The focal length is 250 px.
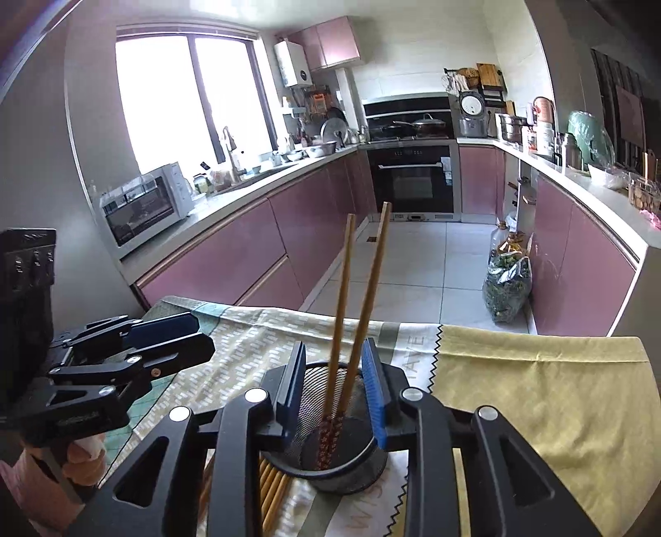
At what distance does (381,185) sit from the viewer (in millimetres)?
2203

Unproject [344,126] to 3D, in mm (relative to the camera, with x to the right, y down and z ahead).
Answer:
(116, -1456, 1992)

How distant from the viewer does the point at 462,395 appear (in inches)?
8.50

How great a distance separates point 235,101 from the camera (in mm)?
1583

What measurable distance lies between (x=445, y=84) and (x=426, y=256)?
1.832 m

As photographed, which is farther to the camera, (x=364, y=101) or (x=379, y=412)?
(x=364, y=101)

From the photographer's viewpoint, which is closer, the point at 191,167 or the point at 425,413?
the point at 425,413

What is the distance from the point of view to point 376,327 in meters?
0.311

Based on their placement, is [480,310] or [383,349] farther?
[480,310]

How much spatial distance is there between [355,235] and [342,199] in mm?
403

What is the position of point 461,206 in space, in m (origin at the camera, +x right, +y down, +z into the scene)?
(1.174, -0.721, 2.008)

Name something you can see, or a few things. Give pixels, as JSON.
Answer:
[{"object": "cup", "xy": [331, 467]}]

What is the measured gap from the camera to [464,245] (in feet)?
5.840

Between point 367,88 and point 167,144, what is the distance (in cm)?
207.9

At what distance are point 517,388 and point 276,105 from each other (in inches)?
99.23

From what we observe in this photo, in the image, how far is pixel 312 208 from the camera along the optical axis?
4.961ft

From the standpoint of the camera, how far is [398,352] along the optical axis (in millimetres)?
281

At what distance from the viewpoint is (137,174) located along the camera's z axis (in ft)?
3.081
